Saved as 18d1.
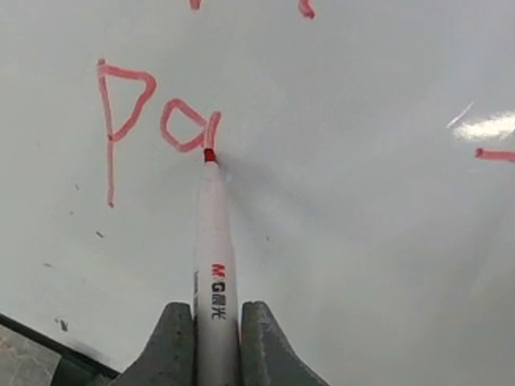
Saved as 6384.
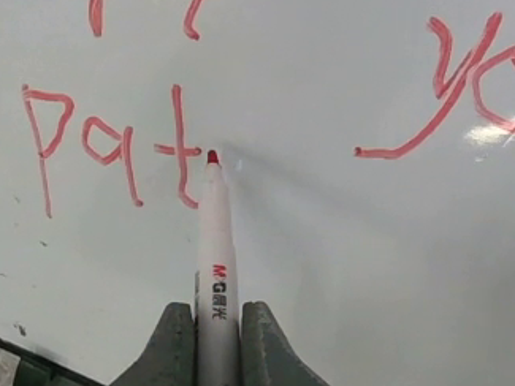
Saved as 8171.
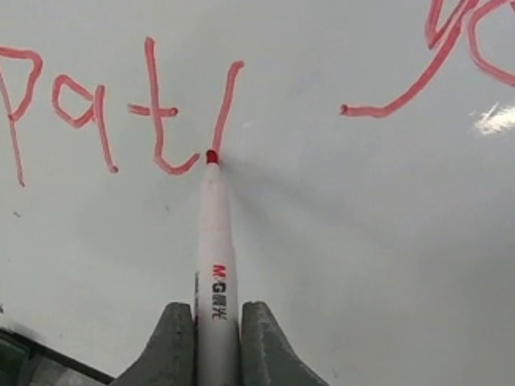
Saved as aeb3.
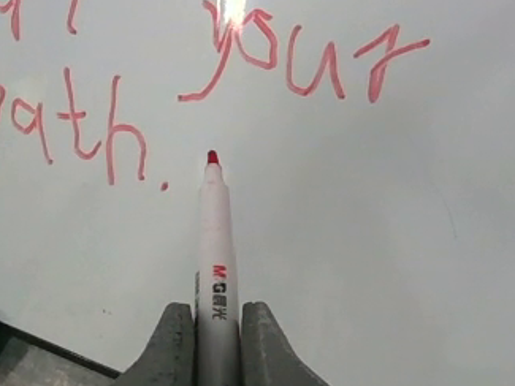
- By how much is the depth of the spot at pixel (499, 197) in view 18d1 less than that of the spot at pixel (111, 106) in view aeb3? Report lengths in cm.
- 11.6 centimetres
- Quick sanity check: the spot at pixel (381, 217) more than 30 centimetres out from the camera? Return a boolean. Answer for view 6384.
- false
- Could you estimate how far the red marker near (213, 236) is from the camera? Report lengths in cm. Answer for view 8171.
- 16.2 centimetres
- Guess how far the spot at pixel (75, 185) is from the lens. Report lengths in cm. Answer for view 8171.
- 21.2 centimetres
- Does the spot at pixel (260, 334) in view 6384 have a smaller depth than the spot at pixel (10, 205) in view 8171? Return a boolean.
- true
